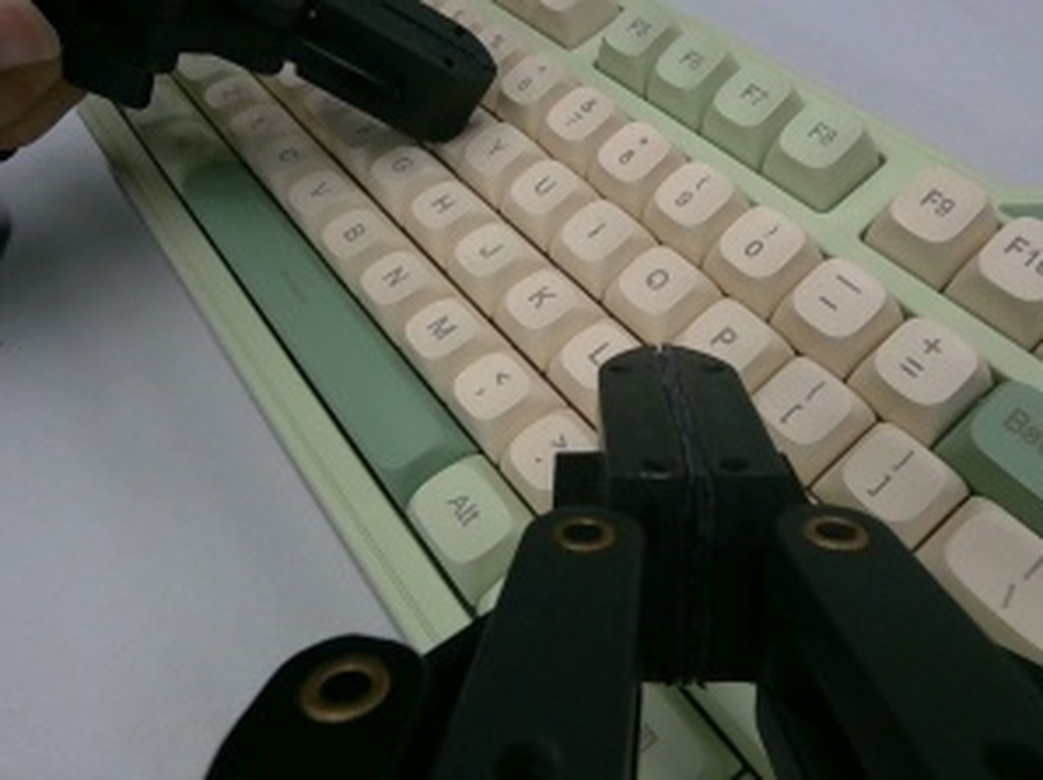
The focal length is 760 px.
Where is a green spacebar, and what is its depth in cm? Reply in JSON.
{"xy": [400, 428], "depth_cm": 14.6}
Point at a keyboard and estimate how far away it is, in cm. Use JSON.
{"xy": [1034, 376], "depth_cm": 12.8}
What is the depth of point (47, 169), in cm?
25.7
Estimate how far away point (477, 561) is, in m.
0.128
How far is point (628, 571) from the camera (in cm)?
6.4
